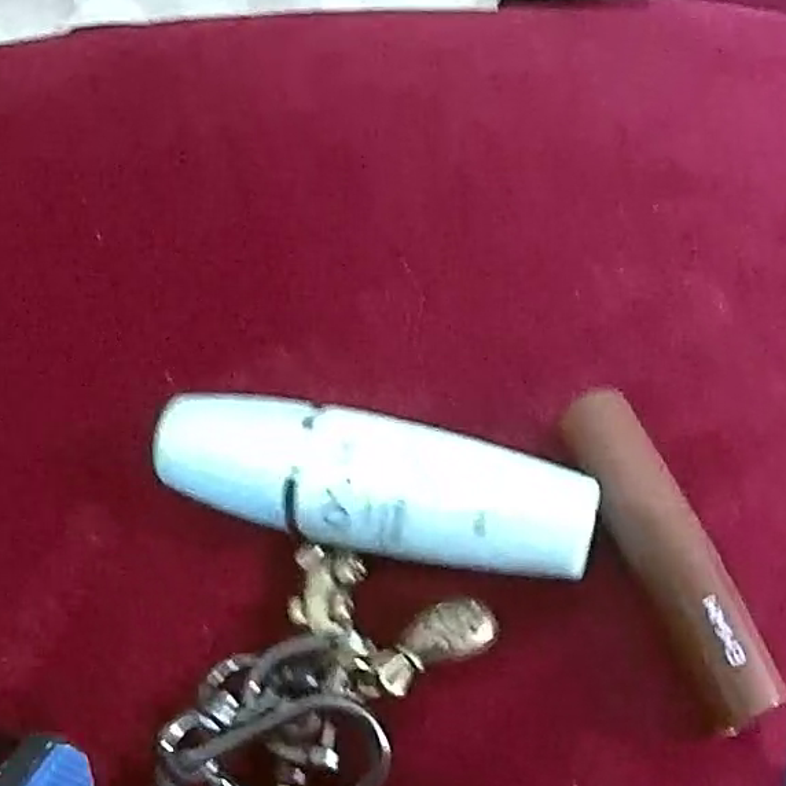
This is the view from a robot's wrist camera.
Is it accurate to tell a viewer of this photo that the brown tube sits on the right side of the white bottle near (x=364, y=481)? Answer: yes
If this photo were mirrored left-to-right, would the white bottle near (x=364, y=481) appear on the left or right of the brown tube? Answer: right
